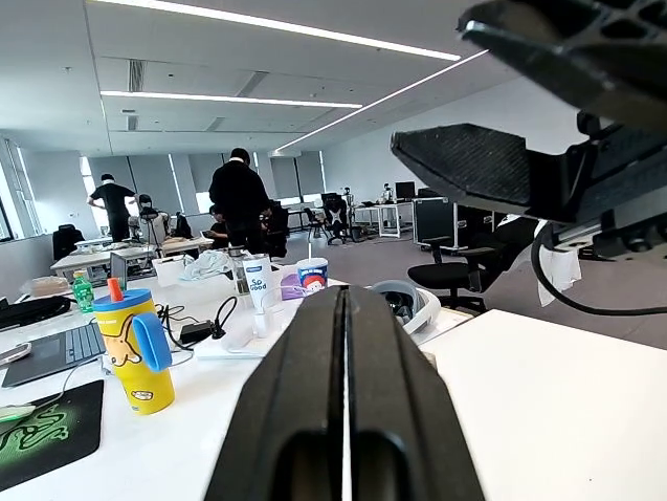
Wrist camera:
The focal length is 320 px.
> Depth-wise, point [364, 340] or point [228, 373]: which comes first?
Point [364, 340].
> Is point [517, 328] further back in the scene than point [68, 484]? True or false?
True.
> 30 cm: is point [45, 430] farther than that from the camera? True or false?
True.
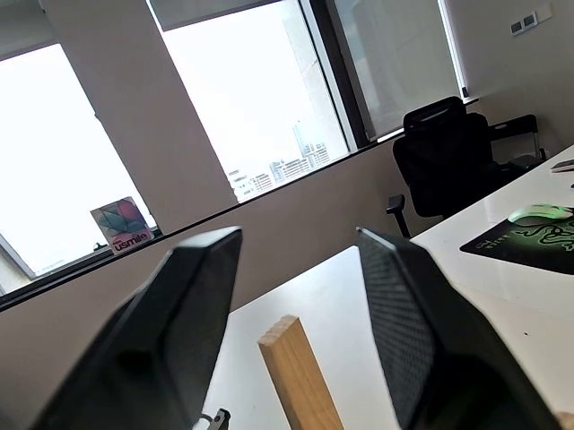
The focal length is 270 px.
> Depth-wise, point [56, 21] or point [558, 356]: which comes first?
Point [558, 356].
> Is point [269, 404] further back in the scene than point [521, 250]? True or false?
False.
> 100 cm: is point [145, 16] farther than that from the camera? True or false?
True.
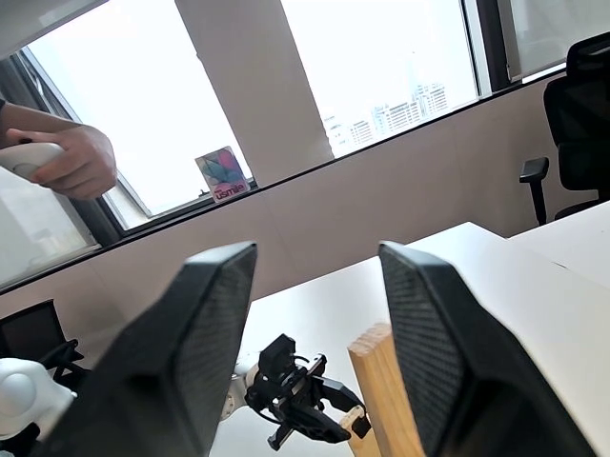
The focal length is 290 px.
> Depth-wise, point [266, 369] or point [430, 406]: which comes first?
Point [430, 406].
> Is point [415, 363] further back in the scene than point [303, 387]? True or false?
False.
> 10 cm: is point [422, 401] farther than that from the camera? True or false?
False.
